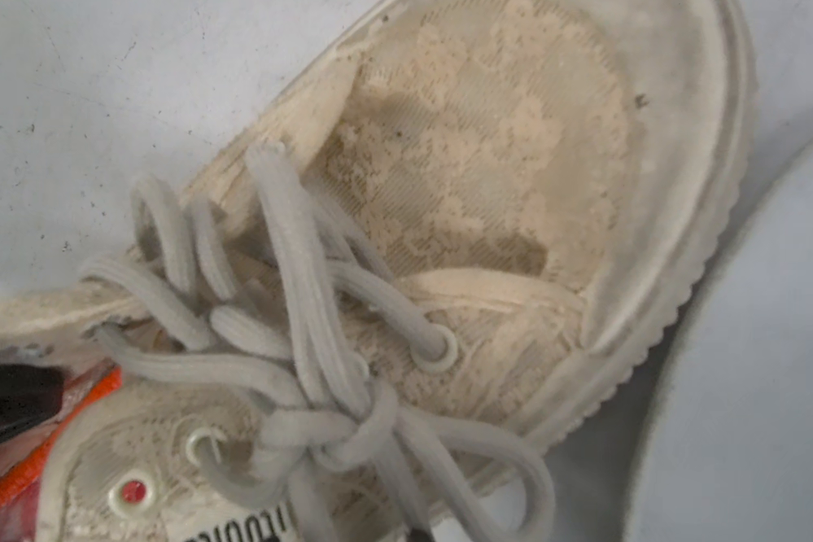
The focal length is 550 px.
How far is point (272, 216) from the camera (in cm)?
10.4
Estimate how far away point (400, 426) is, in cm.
9.9
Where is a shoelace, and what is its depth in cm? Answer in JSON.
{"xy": [338, 423], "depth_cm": 9.6}
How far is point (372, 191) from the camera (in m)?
0.143
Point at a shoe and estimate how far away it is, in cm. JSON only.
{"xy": [343, 375], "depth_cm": 9.7}
